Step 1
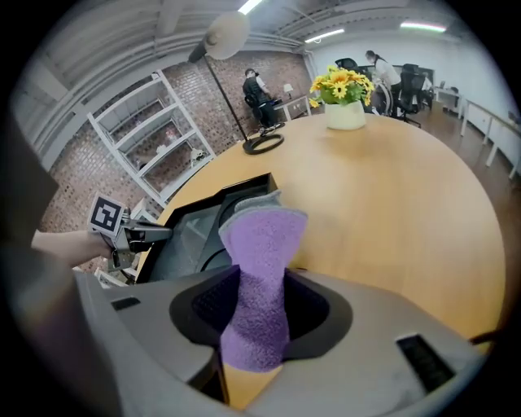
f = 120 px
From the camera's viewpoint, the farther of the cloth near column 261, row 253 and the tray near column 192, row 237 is the tray.
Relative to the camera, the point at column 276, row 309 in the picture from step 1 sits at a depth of 78 mm.
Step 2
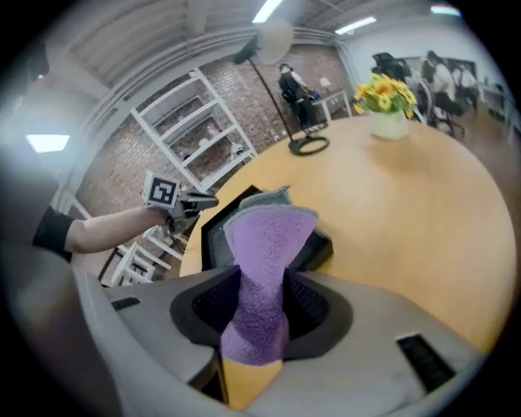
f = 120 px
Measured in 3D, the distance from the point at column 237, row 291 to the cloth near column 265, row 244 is 45 mm.
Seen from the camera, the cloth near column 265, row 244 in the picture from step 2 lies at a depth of 87 mm.
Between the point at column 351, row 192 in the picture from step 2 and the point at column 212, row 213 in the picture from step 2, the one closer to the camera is the point at column 351, row 192 in the picture from step 2.
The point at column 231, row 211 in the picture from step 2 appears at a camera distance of 394 mm.
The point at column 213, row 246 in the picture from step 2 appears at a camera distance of 320 mm.
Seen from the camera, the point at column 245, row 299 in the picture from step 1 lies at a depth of 83 mm.
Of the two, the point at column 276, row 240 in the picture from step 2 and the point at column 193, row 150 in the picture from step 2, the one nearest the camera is the point at column 276, row 240 in the picture from step 2.
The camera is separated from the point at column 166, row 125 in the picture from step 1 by 1474 mm.
